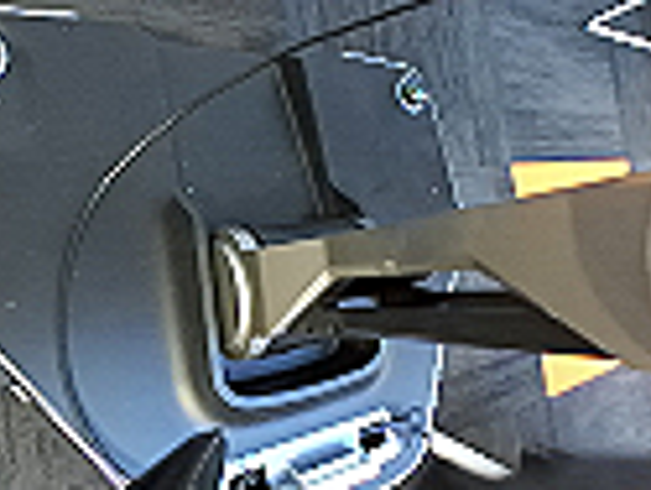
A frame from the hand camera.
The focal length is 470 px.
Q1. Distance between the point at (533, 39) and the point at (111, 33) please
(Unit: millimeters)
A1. 1304 millimeters

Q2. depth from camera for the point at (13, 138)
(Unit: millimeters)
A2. 406 millimeters

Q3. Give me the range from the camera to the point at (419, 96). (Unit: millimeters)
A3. 728 millimeters

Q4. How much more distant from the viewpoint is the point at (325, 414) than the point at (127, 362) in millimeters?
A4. 96 millimeters

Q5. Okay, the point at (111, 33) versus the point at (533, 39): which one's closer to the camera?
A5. the point at (111, 33)

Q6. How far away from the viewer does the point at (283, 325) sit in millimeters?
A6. 413 millimeters

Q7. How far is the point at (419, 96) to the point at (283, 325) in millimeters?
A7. 467 millimeters

